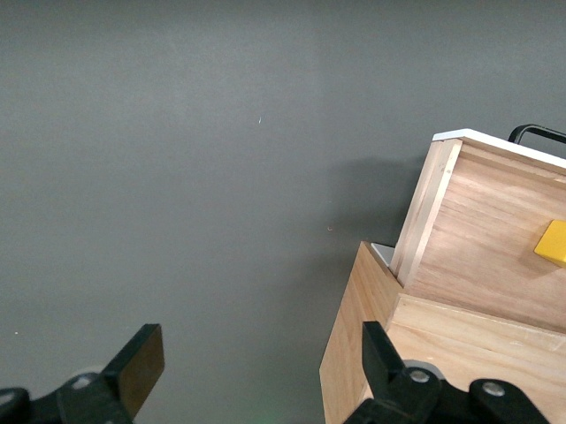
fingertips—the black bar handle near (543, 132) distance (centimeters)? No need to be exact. Roughly 41cm.
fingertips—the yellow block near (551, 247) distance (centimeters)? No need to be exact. Roughly 43cm.
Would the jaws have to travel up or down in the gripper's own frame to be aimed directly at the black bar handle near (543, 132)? Up.
